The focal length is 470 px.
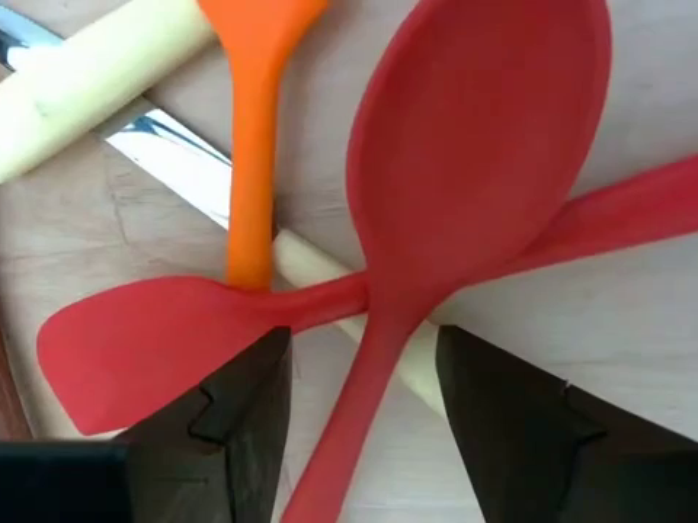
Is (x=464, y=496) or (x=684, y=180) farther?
(x=464, y=496)

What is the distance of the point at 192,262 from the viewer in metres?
0.137

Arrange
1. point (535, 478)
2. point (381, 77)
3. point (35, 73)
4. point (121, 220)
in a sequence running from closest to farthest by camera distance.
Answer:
point (535, 478), point (381, 77), point (35, 73), point (121, 220)

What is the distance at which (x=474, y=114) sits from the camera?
9.6 cm

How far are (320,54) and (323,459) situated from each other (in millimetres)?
110

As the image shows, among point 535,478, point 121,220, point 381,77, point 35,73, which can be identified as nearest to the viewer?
point 535,478

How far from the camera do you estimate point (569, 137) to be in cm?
9.8

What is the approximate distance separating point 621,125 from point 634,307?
4.6 centimetres

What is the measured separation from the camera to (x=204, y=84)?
121mm

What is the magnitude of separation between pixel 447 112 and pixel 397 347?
58 mm

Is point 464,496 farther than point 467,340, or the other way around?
point 464,496

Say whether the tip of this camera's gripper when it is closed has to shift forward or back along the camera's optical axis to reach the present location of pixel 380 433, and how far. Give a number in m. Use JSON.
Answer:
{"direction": "forward", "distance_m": 0.035}

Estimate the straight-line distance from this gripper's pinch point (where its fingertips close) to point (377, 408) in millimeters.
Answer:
42

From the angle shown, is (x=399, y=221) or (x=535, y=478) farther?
(x=399, y=221)

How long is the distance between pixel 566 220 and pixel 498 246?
17 mm

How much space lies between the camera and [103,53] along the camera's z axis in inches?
4.35

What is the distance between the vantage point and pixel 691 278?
0.121 meters

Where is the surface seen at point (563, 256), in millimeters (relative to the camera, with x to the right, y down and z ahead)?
(49, -1, 112)

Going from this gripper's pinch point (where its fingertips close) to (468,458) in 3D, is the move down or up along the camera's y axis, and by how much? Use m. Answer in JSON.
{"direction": "down", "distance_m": 0.018}

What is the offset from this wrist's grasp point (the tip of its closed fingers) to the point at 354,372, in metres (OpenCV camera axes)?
(-0.002, 0.010, 0.014)

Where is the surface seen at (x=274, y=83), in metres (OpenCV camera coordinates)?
(-0.018, -0.041, 0.108)

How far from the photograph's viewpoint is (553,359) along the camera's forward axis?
13.1 centimetres

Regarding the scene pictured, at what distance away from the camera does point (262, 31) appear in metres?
0.103

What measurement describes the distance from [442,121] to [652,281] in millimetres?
71

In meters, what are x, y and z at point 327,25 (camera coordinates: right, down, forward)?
(-0.005, -0.058, 0.115)

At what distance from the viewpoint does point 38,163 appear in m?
0.126

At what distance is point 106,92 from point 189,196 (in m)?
0.034
